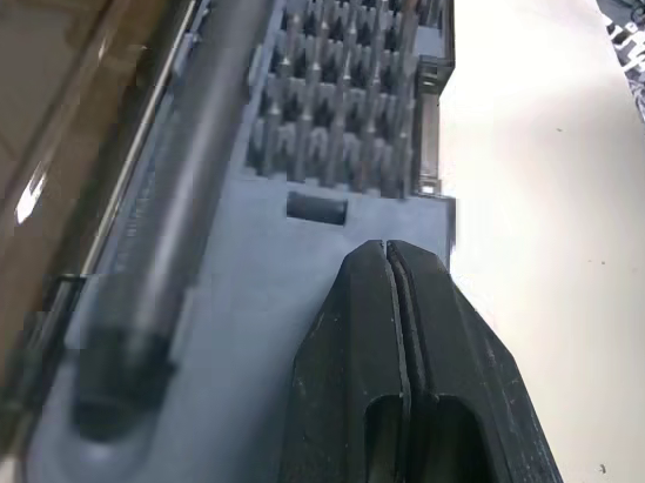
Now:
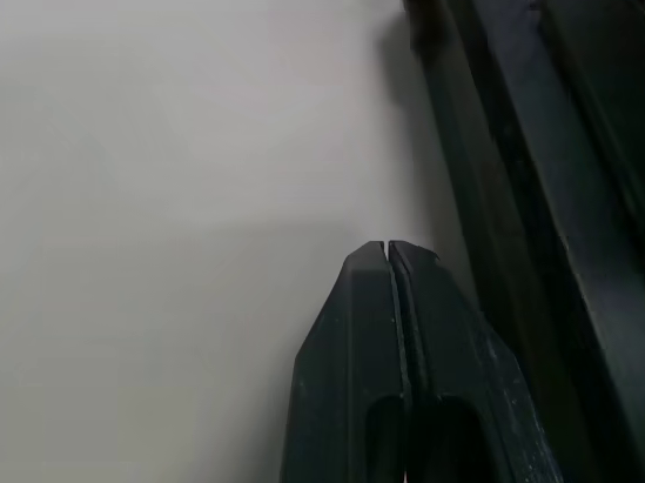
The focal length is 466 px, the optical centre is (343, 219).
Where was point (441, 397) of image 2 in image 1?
on the gripper
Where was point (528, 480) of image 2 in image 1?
on the gripper
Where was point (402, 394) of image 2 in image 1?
on the gripper
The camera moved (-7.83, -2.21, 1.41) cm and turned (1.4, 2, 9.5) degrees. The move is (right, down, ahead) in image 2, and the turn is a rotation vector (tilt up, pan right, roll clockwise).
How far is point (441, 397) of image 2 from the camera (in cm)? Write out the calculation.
Same point in image 1: it moves with the camera, so can't triangulate
Depth ≈ 5.7 cm
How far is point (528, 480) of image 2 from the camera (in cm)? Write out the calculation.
Same point in image 1: it moves with the camera, so can't triangulate
Depth ≈ 5.1 cm
